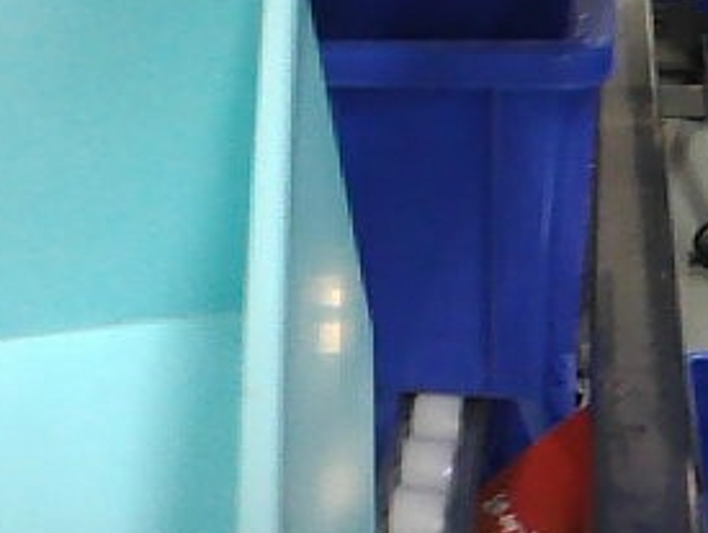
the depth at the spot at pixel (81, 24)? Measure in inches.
9 in

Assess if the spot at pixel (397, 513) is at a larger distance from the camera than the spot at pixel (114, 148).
Yes

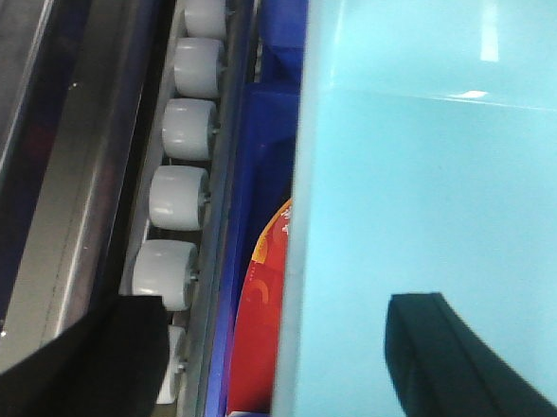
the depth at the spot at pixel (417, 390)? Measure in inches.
4 in

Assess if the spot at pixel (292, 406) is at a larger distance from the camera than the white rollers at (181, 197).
No

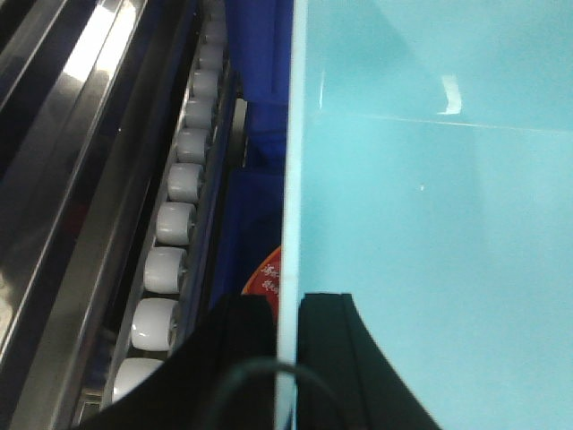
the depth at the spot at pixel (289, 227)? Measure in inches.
4 in

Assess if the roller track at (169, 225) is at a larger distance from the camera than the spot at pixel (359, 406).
Yes

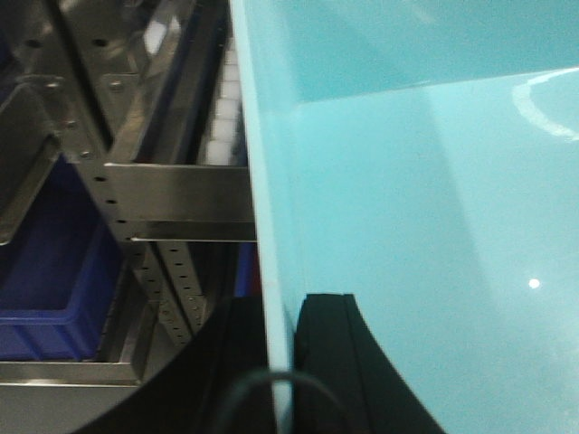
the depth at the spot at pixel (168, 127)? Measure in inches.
17 in

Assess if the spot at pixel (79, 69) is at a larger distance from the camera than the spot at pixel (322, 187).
Yes

